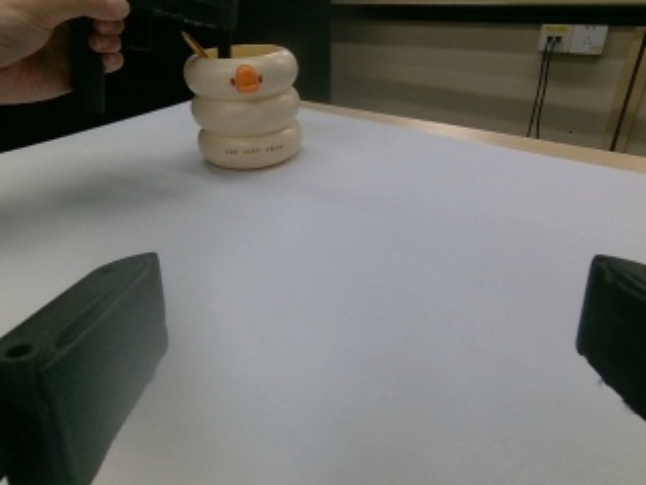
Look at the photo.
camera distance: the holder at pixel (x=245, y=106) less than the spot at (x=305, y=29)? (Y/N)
Y
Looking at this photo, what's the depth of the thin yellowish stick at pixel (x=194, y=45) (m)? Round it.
0.36
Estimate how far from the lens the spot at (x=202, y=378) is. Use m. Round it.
0.20
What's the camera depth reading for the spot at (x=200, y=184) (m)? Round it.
0.39
